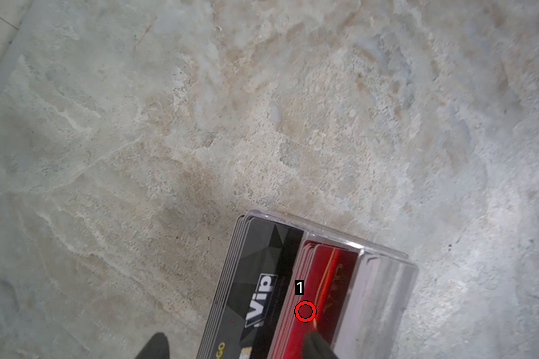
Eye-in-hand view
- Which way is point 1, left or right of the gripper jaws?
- right
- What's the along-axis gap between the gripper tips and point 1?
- 1.7 inches
